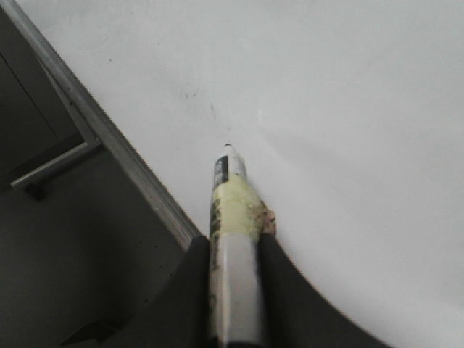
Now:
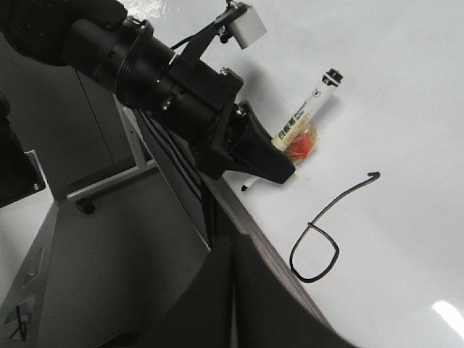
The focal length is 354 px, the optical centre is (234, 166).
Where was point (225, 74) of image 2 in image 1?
moved
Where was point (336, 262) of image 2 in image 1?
hidden
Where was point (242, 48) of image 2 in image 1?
moved
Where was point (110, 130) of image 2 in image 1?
[46, 106]
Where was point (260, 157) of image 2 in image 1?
moved
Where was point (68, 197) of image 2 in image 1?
[13, 185]
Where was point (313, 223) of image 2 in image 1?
hidden
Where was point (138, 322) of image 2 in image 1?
[108, 306]
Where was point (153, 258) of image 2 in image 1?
[116, 238]
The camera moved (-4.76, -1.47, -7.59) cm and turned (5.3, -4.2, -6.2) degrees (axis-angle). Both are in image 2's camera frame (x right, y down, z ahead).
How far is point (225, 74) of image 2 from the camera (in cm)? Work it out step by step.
In image 1: it moved, so can't triangulate
Depth by eye: about 29.1 cm
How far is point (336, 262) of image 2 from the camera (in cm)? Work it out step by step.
In image 1: hidden, so can't triangulate
Depth by eye: about 29.6 cm
